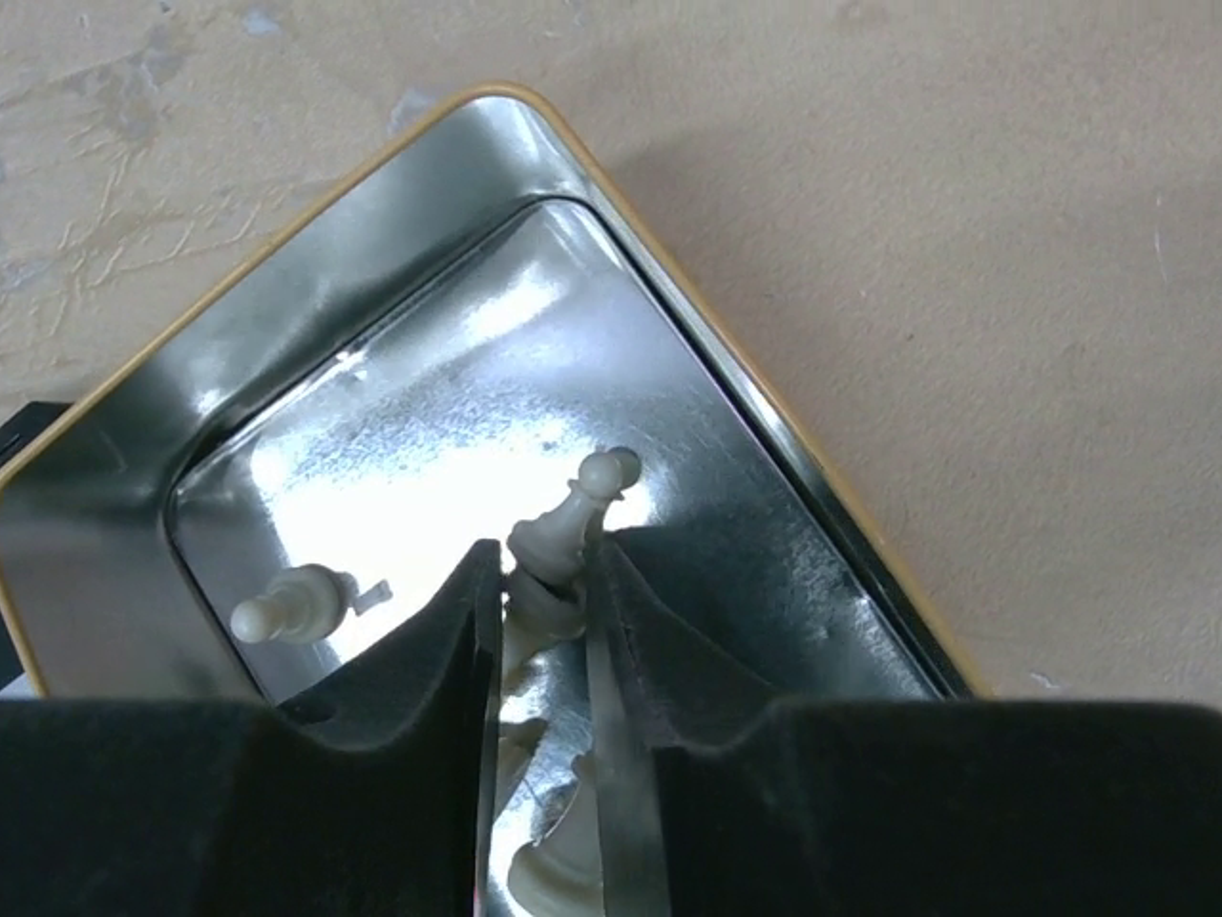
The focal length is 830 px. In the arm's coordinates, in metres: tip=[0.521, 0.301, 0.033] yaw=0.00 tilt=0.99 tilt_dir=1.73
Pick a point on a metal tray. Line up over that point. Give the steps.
Metal tray: at (463, 335)
Spot straight below the gripper: (544, 556)
Gap right in the picture ≈ -0.019 m
Gap up in the picture ≈ 0.043 m
Picture right, in the arm's axes = (cos(yaw), sin(yaw)) = (cos(0.00), sin(0.00)) = (1.000, 0.000)
Picture up, in the arm's axes = (-sin(yaw), cos(yaw)) = (0.000, 1.000)
Move = gap right × picture right + gap up × picture up = -0.019 × (1.000, 0.000) + 0.043 × (0.000, 1.000) = (-0.019, 0.043) m
Target = tip + move = (0.521, 0.301) + (-0.019, 0.043) = (0.502, 0.344) m
Distance to move = √((-0.019)² + 0.043²) = 0.047 m
Lined up already (within 0.02 m)? 0.047 ≥ 0.02, so no
